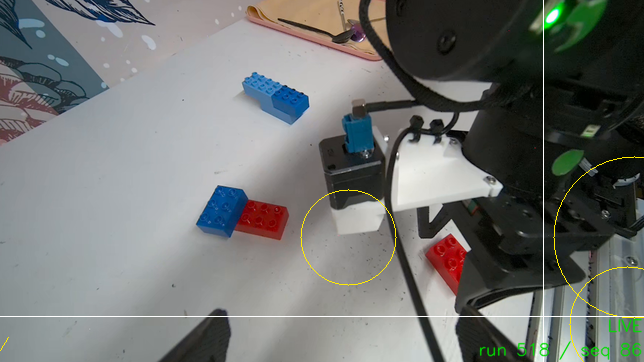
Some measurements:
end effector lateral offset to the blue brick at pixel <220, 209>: 13.1 cm to the left.
